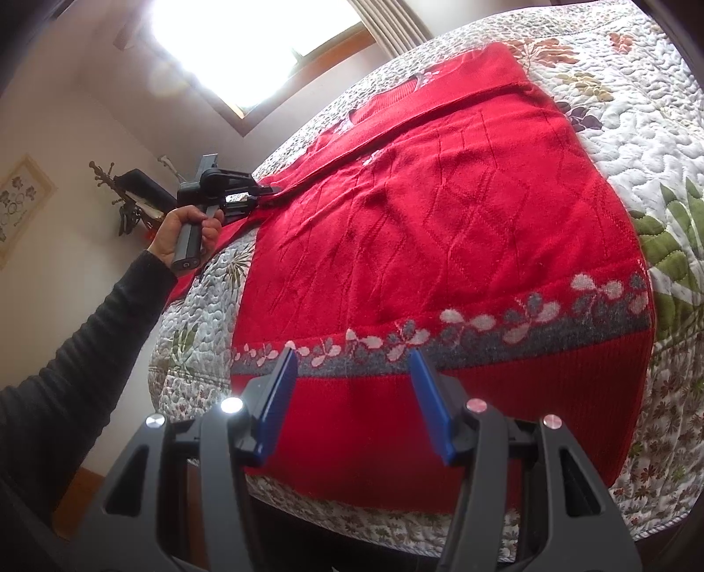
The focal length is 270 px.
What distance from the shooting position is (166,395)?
0.35 meters

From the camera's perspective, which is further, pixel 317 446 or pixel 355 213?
pixel 355 213

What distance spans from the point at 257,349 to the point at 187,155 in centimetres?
271.1

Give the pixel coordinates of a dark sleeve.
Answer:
[79,352]

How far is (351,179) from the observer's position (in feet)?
0.95

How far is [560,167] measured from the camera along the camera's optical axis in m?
0.12

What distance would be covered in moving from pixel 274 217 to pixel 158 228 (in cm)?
204.1

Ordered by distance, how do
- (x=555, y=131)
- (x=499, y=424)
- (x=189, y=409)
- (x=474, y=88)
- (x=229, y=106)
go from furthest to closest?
(x=229, y=106) > (x=189, y=409) > (x=474, y=88) > (x=555, y=131) > (x=499, y=424)

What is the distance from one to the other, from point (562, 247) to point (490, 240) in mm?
45

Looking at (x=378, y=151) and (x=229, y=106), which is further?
(x=229, y=106)

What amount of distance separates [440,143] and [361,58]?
1.91m

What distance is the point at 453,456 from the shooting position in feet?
0.21

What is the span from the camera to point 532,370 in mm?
110

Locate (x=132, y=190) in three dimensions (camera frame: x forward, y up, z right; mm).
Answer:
(1478, 774, -1736)

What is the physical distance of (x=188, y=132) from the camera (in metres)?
1.85

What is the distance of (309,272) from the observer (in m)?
0.26

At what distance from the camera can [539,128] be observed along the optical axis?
0.14 meters

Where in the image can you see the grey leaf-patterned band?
[484, 334]

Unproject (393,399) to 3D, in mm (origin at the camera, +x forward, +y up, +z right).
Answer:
(156, -68, 24)
